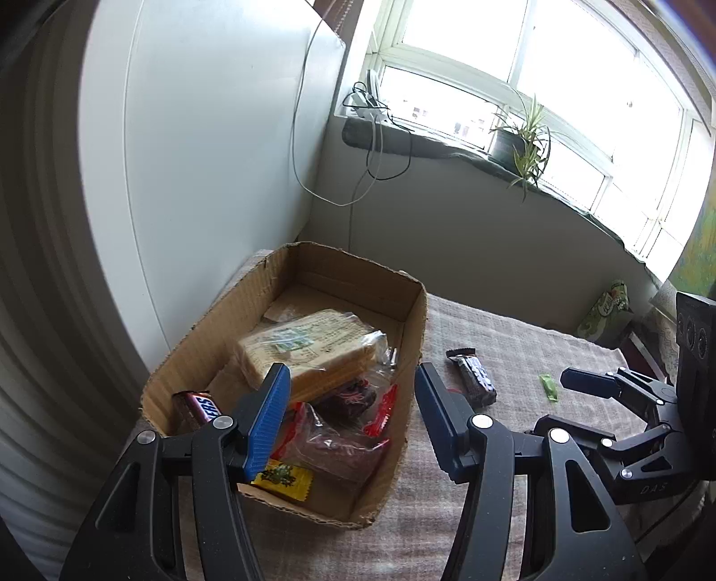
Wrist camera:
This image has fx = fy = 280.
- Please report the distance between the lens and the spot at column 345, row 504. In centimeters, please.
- 15.9 cm.
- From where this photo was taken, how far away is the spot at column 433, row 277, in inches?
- 32.7 in.
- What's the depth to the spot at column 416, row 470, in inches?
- 7.7 in.
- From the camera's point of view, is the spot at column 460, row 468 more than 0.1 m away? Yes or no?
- No.
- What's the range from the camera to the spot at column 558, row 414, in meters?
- 0.272 m.
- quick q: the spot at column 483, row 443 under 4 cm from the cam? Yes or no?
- No.
